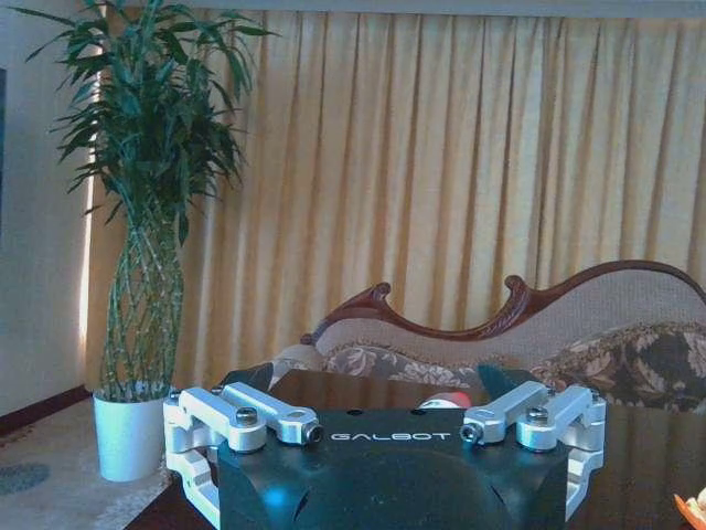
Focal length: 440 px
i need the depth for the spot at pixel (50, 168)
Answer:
Looks like 2256 mm.
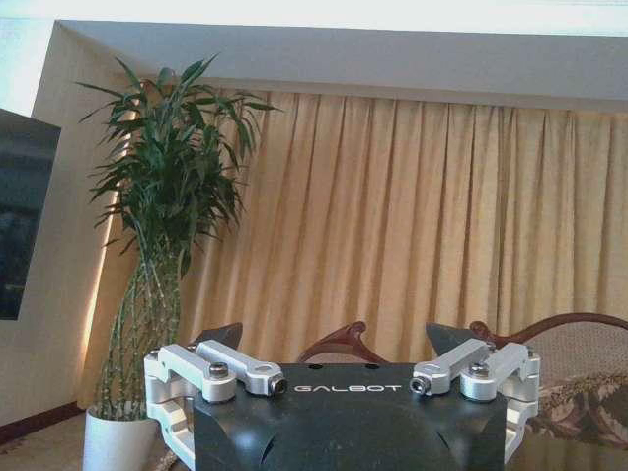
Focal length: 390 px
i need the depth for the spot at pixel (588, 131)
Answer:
Looks like 2444 mm.
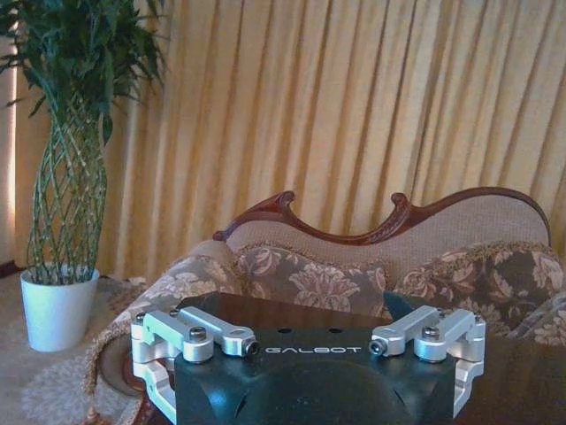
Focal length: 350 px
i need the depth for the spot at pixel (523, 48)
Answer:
Looks like 2144 mm.
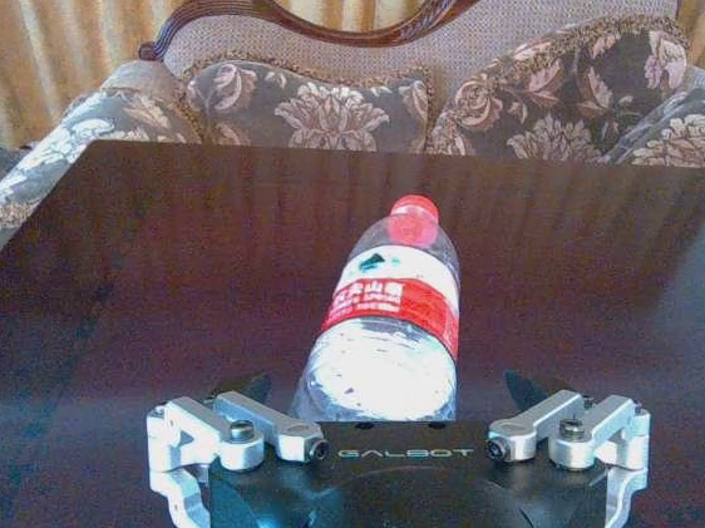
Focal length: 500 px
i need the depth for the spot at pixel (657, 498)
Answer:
Looks like 210 mm.
